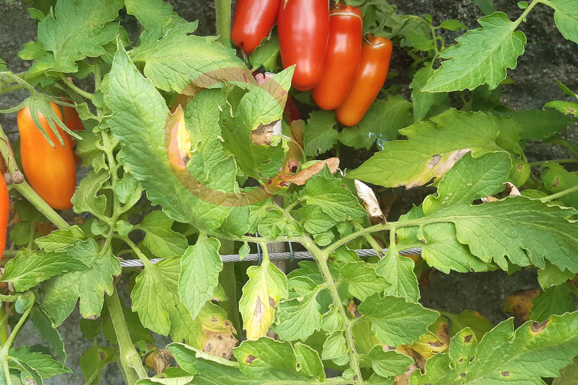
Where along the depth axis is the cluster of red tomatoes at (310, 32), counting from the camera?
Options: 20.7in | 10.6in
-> 20.7in
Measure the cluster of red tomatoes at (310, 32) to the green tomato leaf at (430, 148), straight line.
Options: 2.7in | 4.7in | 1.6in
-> 4.7in
